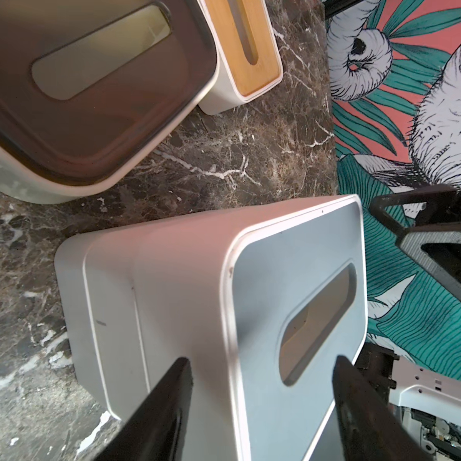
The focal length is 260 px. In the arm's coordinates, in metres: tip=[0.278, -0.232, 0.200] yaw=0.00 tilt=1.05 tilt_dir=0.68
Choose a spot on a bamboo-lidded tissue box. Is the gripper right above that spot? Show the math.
Bamboo-lidded tissue box: pixel (251, 71)
Where the gripper would land: (250, 366)
Error right in the image ≈ 0.146 m
Error up in the image ≈ 0.241 m
Image right, in the arm's axes = (cos(yaw), sin(yaw)) = (cos(0.00), sin(0.00)) = (1.000, 0.000)
Image up, in the arm's axes = (-sin(yaw), cos(yaw)) = (0.000, 1.000)
Move = error right × image right + error up × image up = 0.146 × (1.000, 0.000) + 0.241 × (0.000, 1.000) = (0.146, 0.241) m
Goal = tip + move = (0.278, -0.232) + (0.146, 0.241) = (0.424, 0.009) m
Length of the move = √(0.146² + 0.241²) = 0.282 m
Lined up (within 0.02 m)? 0.282 ≥ 0.02, so no
